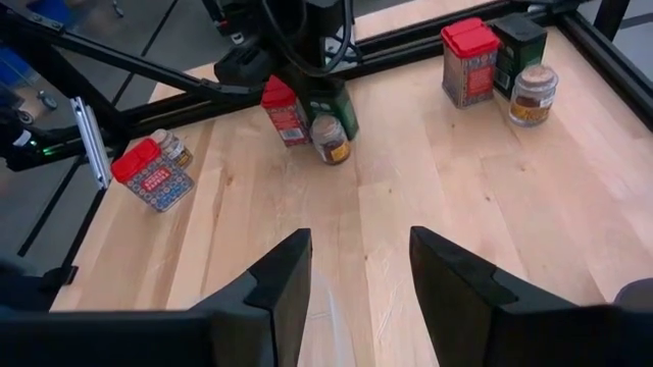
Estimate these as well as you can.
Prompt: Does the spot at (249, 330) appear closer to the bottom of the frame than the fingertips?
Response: Yes

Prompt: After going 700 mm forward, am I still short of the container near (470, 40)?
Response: No

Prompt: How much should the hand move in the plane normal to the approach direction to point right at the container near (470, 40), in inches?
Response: right 5.9, up 3.1

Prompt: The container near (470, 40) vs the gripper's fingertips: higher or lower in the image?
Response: Higher

